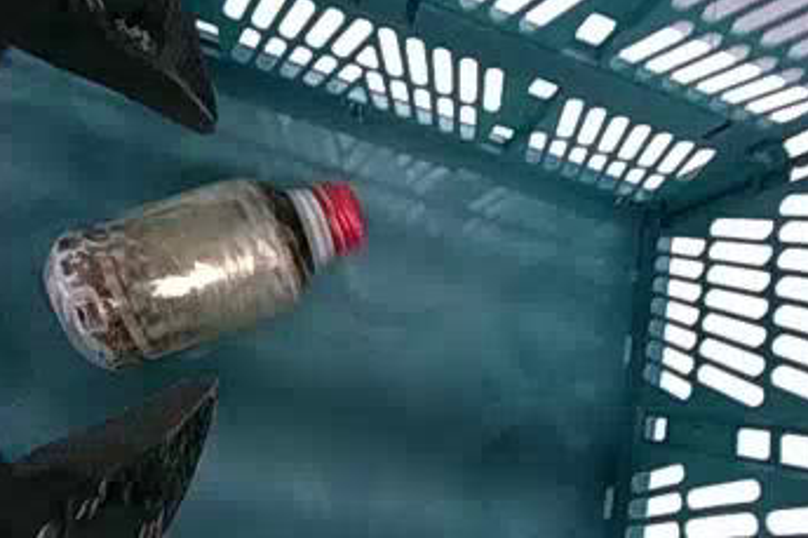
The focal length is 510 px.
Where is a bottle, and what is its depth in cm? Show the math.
Location: (184, 269)
Opposite edges: (56, 313), (361, 211)
Apparent size = sqrt((361 - 56)^2 + (313 - 211)^2) = 322 px
Physical size: about 14.0 cm
Distance from the camera = focal length * physical size / apparent size = 510 * 14.0 / 322 = 22.2 cm
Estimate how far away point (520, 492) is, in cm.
30.1
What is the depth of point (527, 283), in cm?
33.0
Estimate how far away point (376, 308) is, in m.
0.304
